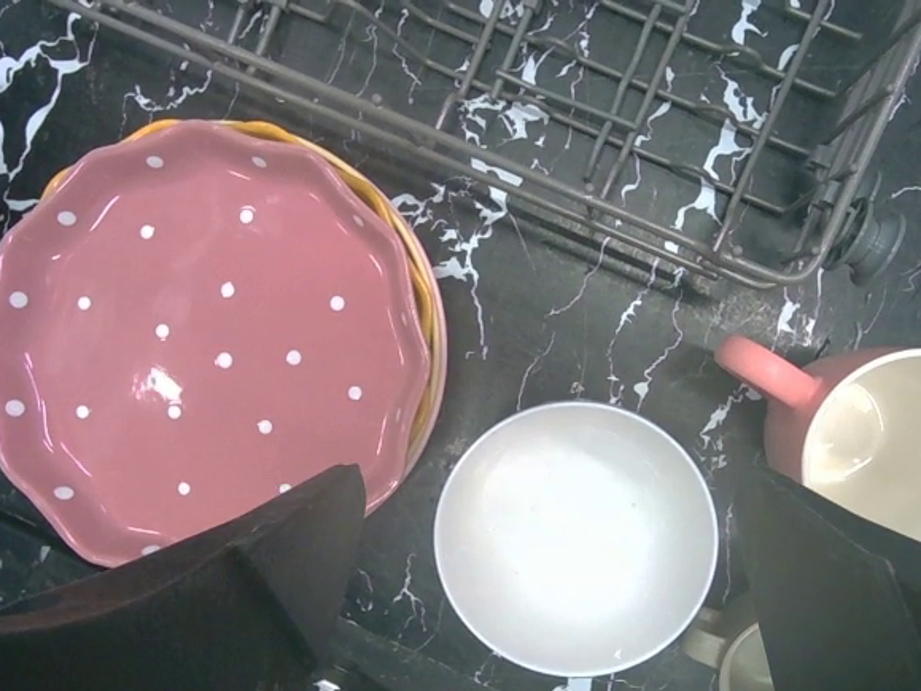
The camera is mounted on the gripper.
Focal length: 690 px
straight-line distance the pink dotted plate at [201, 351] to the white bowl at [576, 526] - 0.181 m
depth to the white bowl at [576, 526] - 0.288 m
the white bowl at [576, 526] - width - 0.117 m
